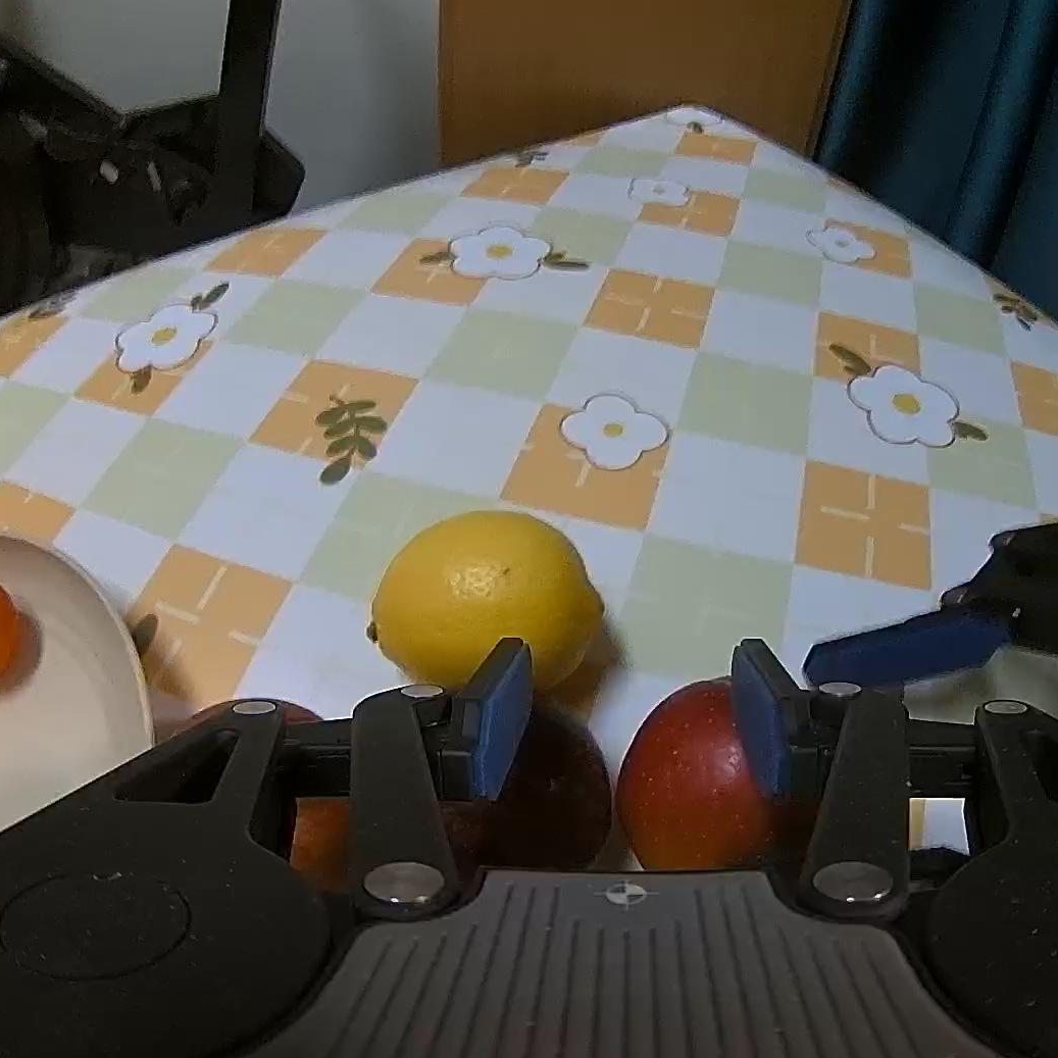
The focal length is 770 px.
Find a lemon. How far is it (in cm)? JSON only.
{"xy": [481, 576], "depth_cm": 19.1}
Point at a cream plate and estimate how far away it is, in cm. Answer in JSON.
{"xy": [28, 738], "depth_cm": 17.9}
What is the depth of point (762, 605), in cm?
25.6
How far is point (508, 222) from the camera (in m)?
0.406
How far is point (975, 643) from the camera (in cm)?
18.2
